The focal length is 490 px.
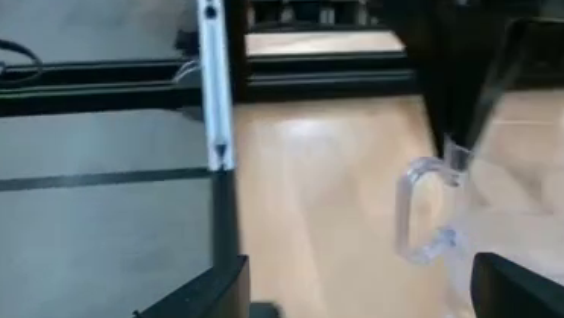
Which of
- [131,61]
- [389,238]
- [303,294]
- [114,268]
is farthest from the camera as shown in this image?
[114,268]

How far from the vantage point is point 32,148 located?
6.526ft

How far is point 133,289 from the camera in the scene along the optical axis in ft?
4.565

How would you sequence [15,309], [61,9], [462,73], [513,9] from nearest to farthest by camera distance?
[513,9] < [462,73] < [15,309] < [61,9]

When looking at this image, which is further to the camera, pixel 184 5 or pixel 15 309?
pixel 184 5

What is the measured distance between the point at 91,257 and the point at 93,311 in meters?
0.210

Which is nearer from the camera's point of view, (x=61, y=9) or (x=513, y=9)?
(x=513, y=9)

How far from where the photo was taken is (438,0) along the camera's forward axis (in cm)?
20.1

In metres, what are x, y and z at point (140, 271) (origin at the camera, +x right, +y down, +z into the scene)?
(-0.412, 0.331, 1.446)

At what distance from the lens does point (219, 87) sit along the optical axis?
41.3cm

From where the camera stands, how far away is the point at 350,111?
18.86 inches

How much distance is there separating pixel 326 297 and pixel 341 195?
100 mm

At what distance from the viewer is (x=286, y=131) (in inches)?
17.60

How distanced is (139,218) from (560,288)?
5.433 ft

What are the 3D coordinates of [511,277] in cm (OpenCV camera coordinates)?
(4.2, 2.1, 8.5)

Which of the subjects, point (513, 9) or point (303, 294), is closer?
point (513, 9)

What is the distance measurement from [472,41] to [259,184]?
22.0 cm

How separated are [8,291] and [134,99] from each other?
1.187 m

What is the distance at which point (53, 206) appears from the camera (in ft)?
5.569

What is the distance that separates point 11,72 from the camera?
48.5cm

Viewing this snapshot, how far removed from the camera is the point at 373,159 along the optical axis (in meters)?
0.412

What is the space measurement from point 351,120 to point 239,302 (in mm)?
384

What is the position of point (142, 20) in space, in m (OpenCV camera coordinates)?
(-0.836, -0.827, 3.062)
